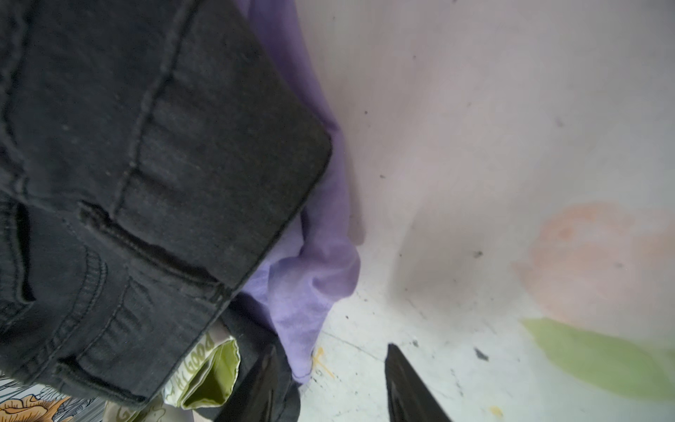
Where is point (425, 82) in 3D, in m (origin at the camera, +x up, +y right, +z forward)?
(0.043, 0.031, 0.077)

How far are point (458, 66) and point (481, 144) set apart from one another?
0.023 m

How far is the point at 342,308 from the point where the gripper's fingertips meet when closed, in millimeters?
35

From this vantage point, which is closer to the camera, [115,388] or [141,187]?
[141,187]

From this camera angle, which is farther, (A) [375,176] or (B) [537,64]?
(A) [375,176]

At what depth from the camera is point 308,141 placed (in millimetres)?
79

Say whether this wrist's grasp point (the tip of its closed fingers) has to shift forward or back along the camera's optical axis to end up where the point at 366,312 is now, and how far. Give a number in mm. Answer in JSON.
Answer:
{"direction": "forward", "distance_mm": 26}

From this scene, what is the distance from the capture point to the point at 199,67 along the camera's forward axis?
64 mm

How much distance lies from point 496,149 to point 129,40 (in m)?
0.106

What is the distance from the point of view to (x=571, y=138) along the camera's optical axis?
0.211ft

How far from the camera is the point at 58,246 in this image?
0.129 meters

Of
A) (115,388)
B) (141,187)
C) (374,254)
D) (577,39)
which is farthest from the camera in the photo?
(115,388)

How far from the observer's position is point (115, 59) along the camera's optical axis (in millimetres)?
62

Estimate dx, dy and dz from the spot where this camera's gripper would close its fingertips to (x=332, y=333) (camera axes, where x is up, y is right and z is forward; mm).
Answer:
(-9, 2, 44)

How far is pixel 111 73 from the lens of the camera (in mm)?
64

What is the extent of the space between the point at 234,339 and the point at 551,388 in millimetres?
153

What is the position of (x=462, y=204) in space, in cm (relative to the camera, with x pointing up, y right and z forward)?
(0.6, 4.6, 8.3)

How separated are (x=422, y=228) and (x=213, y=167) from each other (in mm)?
77

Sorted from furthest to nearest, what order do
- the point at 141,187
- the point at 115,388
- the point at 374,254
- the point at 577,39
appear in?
1. the point at 115,388
2. the point at 374,254
3. the point at 141,187
4. the point at 577,39

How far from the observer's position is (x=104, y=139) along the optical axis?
0.073 meters

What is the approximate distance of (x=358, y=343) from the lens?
0.424 feet

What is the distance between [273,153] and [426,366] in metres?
0.111

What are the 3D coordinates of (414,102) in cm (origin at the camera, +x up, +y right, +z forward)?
(3.9, 2.9, 8.1)

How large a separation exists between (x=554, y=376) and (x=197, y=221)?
0.137m

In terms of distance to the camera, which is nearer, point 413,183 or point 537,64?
point 537,64

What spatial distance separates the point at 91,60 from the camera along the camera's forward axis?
0.062 metres

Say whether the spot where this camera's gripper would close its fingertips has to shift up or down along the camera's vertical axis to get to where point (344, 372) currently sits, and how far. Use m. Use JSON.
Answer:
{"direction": "down", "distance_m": 0.034}
